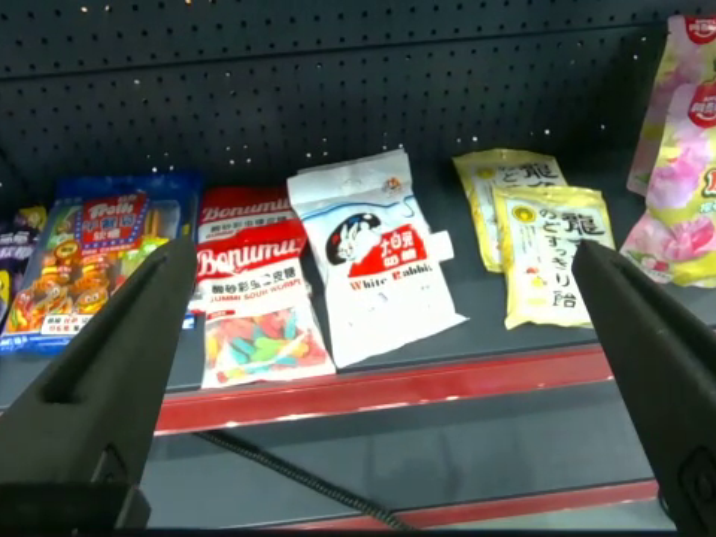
Work out how far the spot at 609,139 is from the camera's viewpoint. (in centimeters) Answer: That's 65.0cm.
how about the spot at 399,237, is it farther than 100cm from the camera Answer: Nope
Is the spot at 421,191 at less than 32cm from the camera? Answer: Nope
How far from the camera would you say the spot at 491,302 is, in centimeters? Answer: The spot at 491,302 sits about 51.8cm away.
What's the camera's distance to the spot at 312,279, in centimeters? Answer: Around 51.6cm.
Depth estimate for the spot at 308,306, please. (in centimeters) Answer: Depth: 48.5cm.
